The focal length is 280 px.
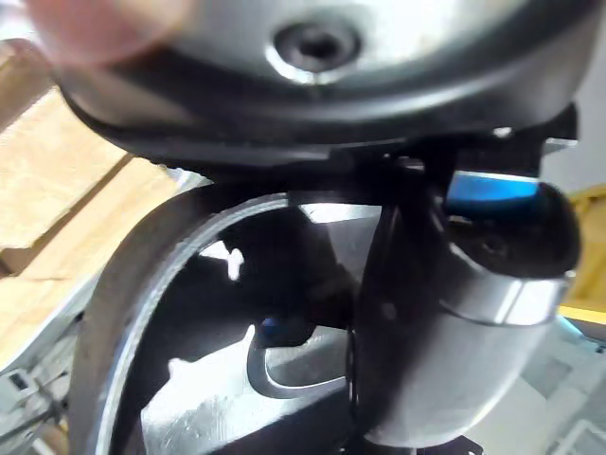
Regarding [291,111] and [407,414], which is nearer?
[291,111]

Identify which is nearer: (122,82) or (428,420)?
(122,82)

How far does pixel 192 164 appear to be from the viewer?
0.199ft

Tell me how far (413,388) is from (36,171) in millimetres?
466

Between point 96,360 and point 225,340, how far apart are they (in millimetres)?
34

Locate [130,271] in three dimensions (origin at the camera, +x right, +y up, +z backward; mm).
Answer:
(-45, -7, -69)

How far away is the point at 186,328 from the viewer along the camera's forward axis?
0.079 metres

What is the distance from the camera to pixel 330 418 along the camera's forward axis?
0.140 m

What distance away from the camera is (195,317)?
80 mm

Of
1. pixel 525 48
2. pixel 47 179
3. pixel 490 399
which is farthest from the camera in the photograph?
pixel 47 179

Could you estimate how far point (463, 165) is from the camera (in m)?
0.049

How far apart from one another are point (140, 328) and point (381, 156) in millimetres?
64

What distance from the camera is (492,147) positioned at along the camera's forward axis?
5.0cm

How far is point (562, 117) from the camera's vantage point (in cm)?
5.0

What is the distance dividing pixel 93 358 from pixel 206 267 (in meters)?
0.032

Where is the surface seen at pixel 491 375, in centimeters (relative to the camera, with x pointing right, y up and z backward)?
(3.4, -2.6, -5.5)

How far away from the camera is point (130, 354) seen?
0.062m

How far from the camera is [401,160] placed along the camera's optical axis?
0.061 m

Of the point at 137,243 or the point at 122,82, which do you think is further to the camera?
the point at 137,243

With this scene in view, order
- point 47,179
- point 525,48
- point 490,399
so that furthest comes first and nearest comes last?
point 47,179 > point 490,399 > point 525,48

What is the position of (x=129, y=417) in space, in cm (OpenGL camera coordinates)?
(-4.8, -4.5, -7.4)

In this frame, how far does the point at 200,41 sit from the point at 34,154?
1.390 feet
